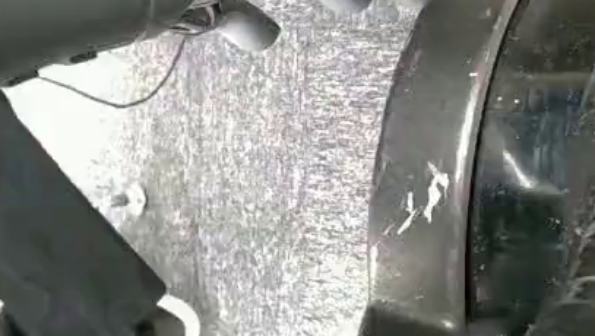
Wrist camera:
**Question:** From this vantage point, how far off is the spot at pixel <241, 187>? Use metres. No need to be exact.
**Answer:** Maybe 0.77 m.

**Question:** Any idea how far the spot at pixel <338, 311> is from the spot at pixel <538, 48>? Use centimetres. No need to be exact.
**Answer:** The distance is about 63 cm.

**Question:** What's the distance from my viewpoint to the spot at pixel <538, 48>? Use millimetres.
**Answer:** Estimated at 91 mm.

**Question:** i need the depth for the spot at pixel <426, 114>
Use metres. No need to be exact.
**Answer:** 0.09 m.

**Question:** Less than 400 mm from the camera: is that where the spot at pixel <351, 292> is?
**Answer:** No.

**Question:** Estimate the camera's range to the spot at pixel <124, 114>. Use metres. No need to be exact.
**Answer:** I'd say 0.90 m.

